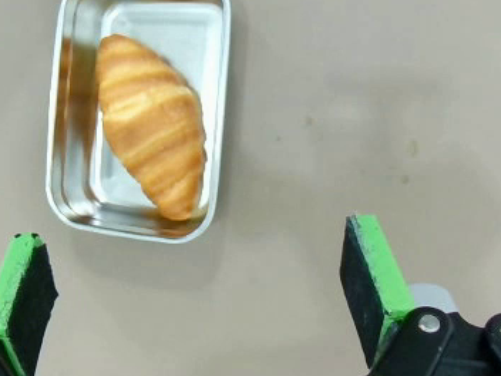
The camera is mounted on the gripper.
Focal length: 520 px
(1) The direction from the croissant to the container at [175, 13] in the image: down or up?
Solution: Up
(2) Would the croissant turn out too wide for fingers spreading to 36mm?
Solution: Yes
